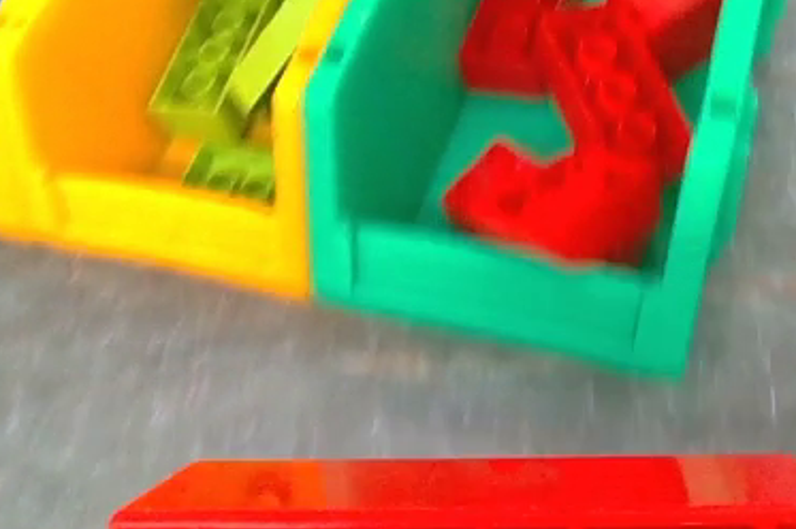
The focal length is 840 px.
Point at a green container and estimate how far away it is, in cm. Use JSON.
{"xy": [395, 124], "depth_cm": 27.5}
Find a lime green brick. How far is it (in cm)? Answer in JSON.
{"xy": [257, 71], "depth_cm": 30.7}
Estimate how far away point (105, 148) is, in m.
0.32
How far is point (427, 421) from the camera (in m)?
0.28
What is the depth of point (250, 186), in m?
0.32
